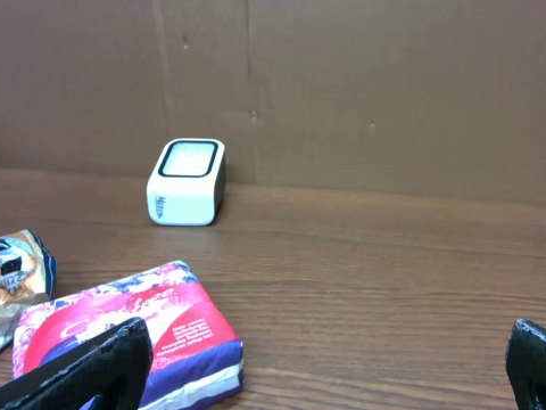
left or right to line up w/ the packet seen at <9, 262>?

Left

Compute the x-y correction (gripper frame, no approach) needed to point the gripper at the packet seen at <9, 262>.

27.0 cm left; 10.3 cm down

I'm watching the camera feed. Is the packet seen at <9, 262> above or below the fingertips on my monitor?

Above

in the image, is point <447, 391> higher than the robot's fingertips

No

